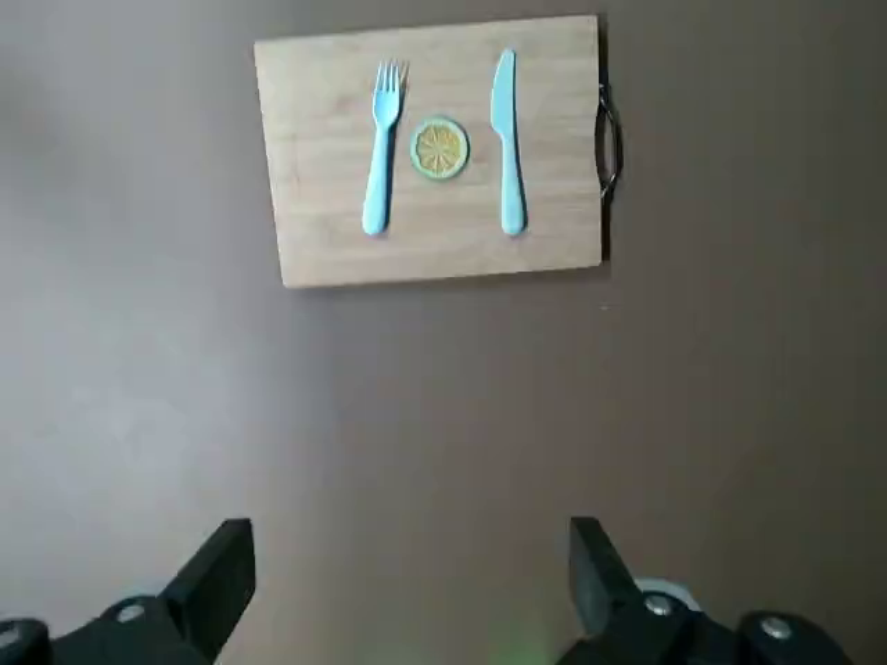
Width across the cutting board, please. [millimeters] Just the number.

329

Along the viewing direction, how far away is the cutting board in millimeters? Just the number.

528

